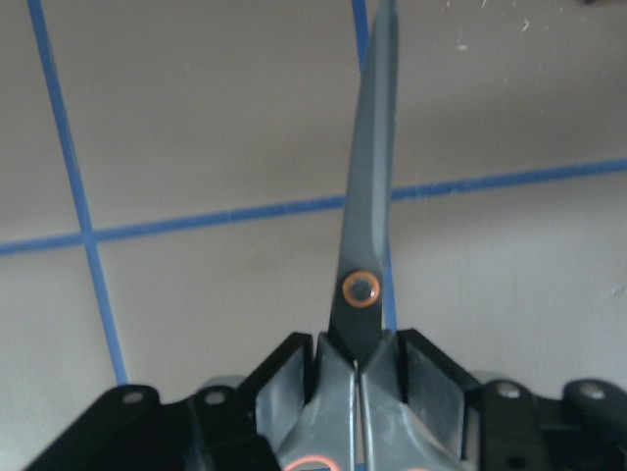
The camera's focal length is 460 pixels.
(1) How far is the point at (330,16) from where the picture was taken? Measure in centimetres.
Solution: 33.2 centimeters
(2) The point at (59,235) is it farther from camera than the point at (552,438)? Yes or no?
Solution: yes
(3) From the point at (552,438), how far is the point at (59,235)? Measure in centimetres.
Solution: 37.6 centimeters
